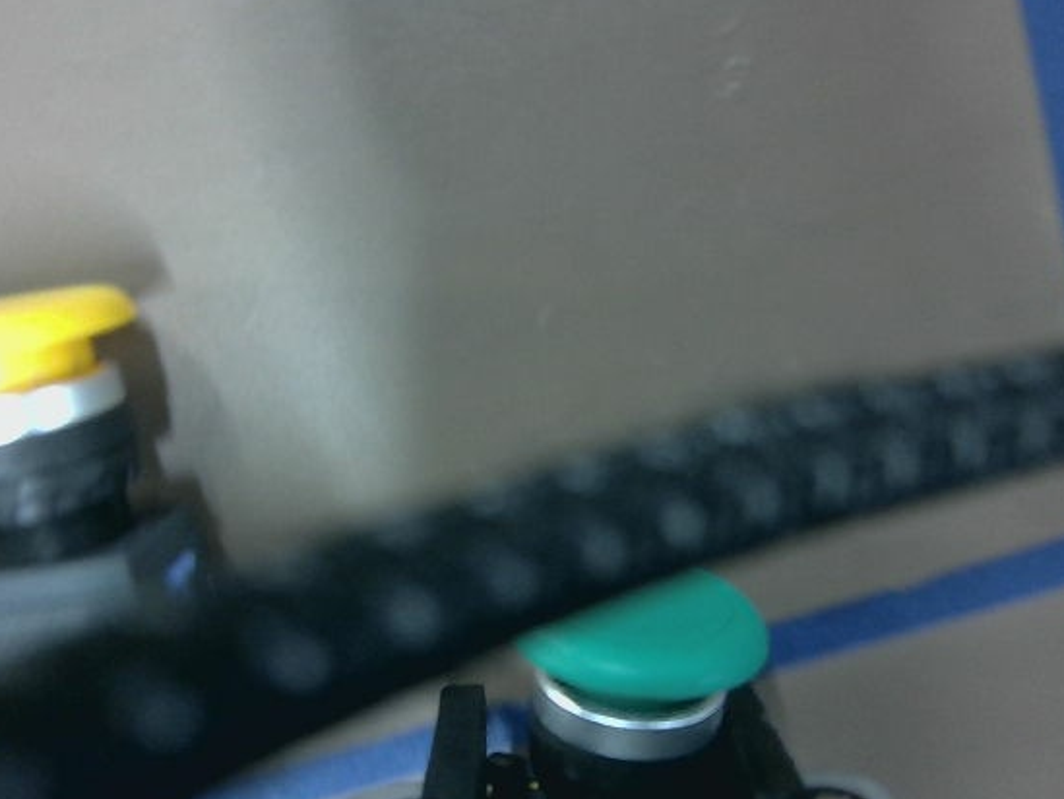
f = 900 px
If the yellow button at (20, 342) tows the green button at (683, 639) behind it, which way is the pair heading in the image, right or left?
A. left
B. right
A.

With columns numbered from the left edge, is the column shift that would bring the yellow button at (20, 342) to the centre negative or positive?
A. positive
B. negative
A.

